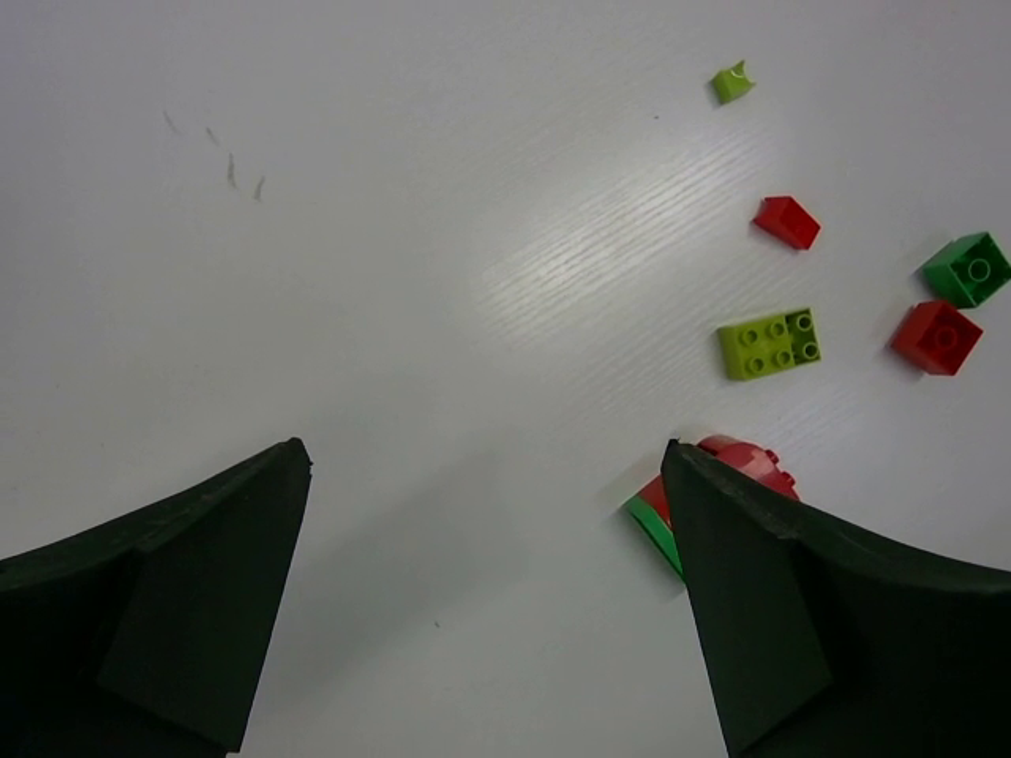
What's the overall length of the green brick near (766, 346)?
5.2 centimetres
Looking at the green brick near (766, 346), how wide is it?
3.1 centimetres
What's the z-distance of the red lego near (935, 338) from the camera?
34.9 centimetres
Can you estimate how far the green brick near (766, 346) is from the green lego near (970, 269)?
12.8 centimetres
